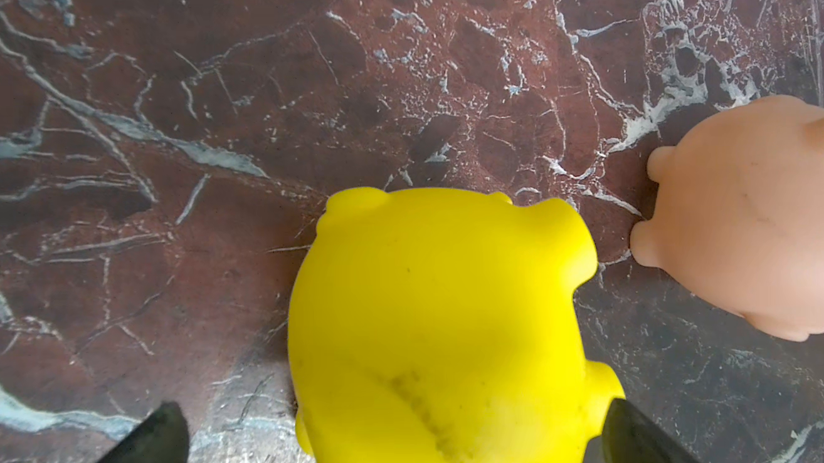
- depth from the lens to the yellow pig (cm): 11.7
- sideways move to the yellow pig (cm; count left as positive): -1.3
